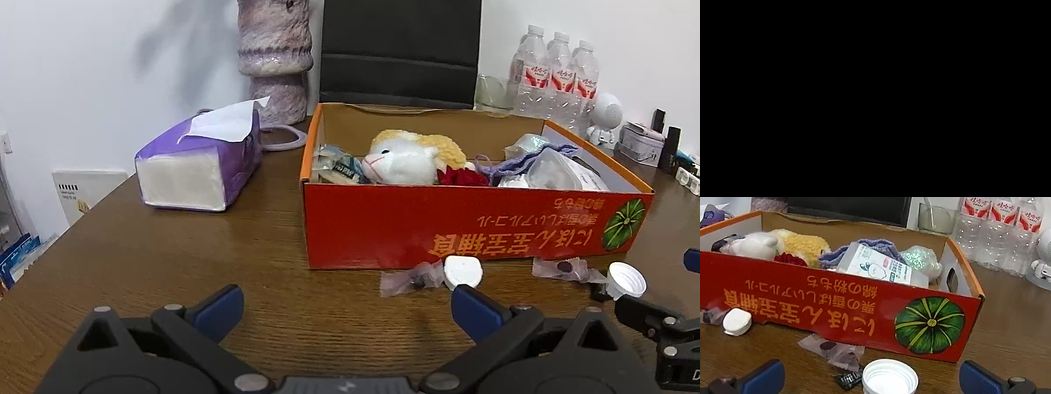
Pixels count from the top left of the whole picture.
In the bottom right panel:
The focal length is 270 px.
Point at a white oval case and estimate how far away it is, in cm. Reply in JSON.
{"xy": [737, 321], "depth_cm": 23.0}
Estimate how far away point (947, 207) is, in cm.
58.0
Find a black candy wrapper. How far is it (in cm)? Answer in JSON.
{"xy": [848, 379], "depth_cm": 19.4}
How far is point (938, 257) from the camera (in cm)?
42.4
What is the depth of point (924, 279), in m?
0.258
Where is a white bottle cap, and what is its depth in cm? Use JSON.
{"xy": [890, 383], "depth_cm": 18.8}
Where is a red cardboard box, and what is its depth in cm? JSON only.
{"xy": [806, 291], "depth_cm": 22.4}
